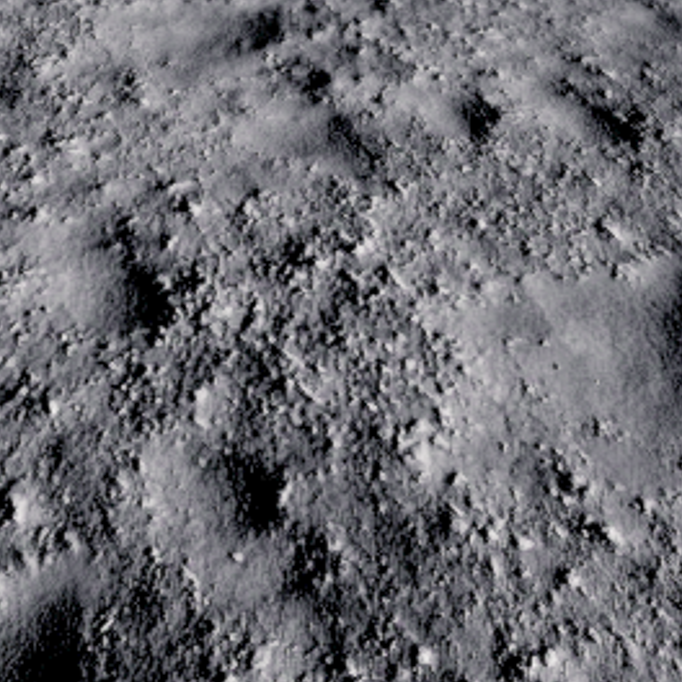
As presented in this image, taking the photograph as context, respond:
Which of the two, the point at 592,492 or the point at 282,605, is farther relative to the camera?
the point at 592,492

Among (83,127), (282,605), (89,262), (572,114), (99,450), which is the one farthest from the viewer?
(572,114)

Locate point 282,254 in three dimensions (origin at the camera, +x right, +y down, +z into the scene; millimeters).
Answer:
(-378, -520, 4958)

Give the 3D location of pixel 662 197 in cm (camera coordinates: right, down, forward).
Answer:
(209, -98, 619)

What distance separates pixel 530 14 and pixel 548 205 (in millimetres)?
3141

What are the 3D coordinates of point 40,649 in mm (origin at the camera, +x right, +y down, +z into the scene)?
(-1173, 1201, 3070)

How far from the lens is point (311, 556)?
3602 millimetres

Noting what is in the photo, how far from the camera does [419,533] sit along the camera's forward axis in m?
3.79

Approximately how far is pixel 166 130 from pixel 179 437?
269 cm

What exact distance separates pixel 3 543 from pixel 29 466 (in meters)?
0.40

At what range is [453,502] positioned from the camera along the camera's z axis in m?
3.96

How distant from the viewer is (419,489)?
3.96 meters

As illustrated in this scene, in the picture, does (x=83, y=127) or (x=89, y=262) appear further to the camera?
(x=83, y=127)

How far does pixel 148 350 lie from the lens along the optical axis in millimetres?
4218

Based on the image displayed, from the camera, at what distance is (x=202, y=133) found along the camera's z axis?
574 cm

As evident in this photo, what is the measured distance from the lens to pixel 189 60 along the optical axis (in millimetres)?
6424

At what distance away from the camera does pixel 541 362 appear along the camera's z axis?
4.75 meters

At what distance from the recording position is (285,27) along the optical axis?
7.12 m

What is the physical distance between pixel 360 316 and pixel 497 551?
148 centimetres

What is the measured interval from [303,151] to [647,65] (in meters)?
3.52

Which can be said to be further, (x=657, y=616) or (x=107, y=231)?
(x=107, y=231)

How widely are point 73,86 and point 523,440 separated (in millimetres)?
3990

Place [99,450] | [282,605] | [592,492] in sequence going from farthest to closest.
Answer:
1. [592,492]
2. [99,450]
3. [282,605]
